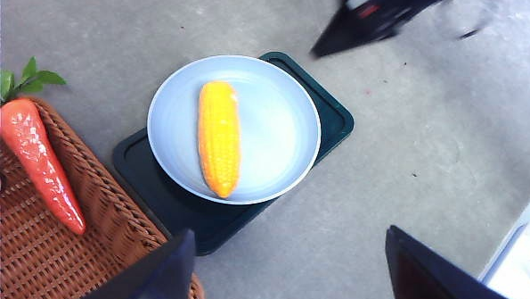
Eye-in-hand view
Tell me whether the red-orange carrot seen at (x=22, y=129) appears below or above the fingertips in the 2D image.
Above.

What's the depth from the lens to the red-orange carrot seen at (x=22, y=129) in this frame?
About 37.5cm.

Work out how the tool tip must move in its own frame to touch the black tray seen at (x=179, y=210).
Left by 12.3cm, down by 15.2cm, forward by 28.0cm.

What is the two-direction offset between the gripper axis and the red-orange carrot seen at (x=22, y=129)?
Left by 24.9cm, down by 5.0cm.

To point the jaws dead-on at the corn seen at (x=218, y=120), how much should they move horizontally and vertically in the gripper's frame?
Left by 8.3cm, down by 6.6cm.

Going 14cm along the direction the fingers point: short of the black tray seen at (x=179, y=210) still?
Yep.

